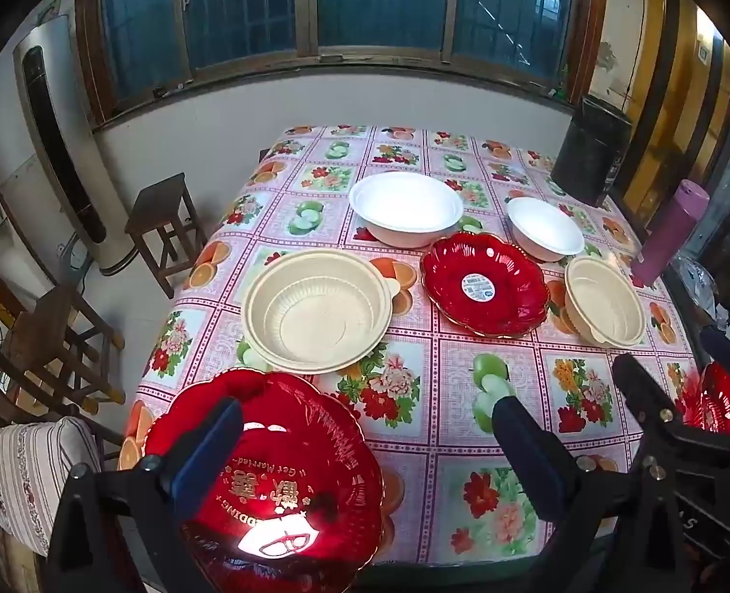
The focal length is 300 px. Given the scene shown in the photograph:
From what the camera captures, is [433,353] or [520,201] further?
[520,201]

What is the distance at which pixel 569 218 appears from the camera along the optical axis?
14.85 inches

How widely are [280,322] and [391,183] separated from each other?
0.254m

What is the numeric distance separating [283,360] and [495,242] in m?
0.288

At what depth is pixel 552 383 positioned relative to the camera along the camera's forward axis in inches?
10.38

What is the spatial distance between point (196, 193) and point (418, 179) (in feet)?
5.106

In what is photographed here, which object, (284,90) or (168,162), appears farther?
(168,162)

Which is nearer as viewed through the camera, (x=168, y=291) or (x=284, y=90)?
(x=284, y=90)

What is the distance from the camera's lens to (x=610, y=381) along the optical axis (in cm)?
25.9

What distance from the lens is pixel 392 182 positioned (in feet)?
1.357

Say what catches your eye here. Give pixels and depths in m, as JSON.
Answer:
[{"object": "red scalloped plate", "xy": [294, 467], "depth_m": 0.212}]

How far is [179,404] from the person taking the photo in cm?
20.3

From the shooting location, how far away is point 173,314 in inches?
12.18

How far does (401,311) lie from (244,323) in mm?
163

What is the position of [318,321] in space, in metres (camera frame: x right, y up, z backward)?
(-0.049, -0.026, -0.312)

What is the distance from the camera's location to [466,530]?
0.591ft

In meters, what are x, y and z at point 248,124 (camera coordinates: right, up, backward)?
(-0.546, 0.820, -1.172)

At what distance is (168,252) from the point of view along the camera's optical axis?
51.87 inches
